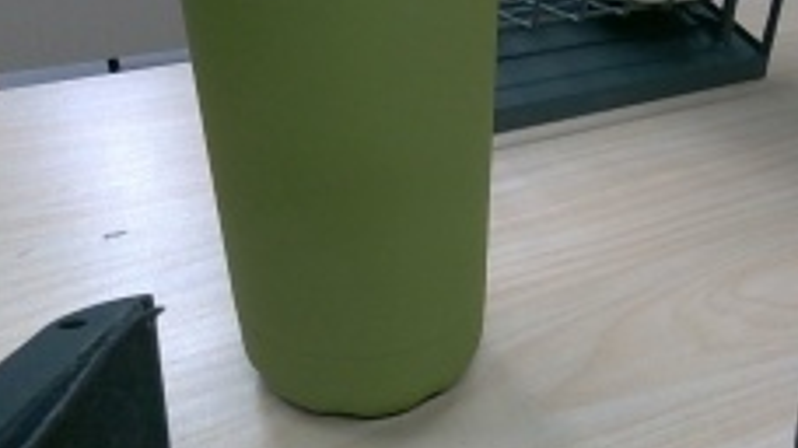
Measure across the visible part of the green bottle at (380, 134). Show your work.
Physical span ≈ 6.5 cm
Edges: (208, 134), (491, 134)
Span in the image = 491 - 208 = 283 px
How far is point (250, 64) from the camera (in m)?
0.154
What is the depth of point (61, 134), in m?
0.374
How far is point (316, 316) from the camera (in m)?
0.185
